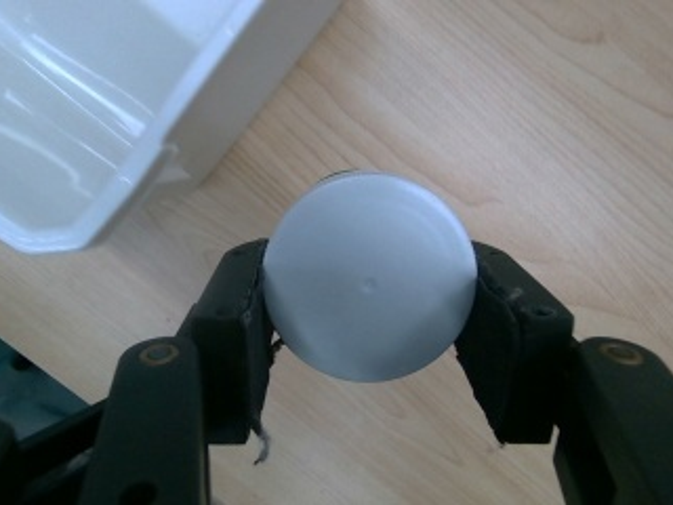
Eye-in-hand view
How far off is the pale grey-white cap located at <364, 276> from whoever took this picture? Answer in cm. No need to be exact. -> 9
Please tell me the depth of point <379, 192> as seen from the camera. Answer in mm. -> 86
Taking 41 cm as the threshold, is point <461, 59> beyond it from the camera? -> No.
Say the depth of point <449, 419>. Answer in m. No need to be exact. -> 0.28
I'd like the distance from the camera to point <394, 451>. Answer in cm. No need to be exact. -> 28
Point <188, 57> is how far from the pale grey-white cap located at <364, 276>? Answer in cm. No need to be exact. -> 20
